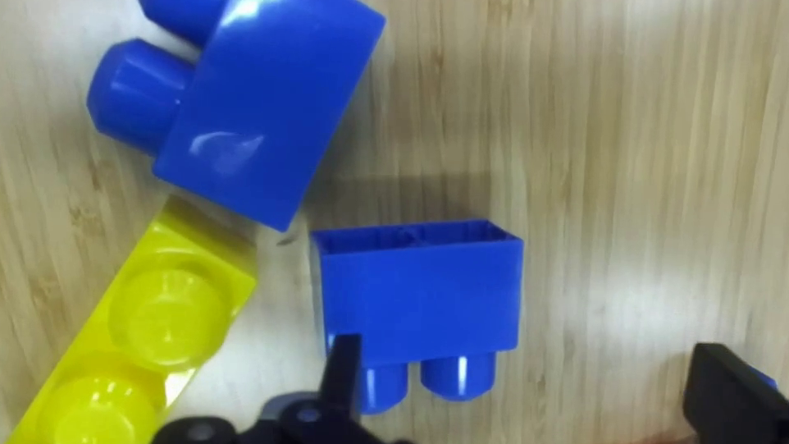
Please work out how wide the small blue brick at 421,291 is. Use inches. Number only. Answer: 2.4
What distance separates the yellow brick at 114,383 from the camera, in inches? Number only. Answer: 5.7
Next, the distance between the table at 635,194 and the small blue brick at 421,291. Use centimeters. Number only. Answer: 10.2
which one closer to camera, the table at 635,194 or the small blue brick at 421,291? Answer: small blue brick
